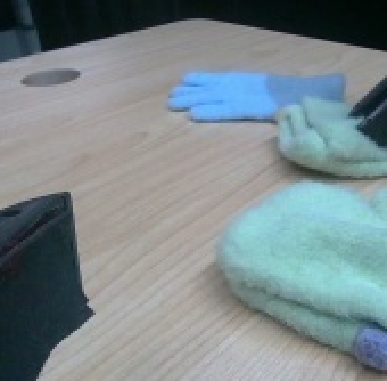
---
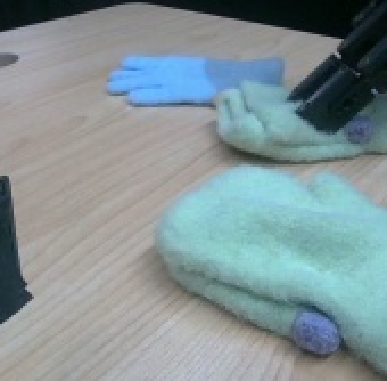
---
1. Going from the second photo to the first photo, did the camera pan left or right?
left
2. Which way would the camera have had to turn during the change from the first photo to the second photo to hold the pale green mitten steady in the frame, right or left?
left
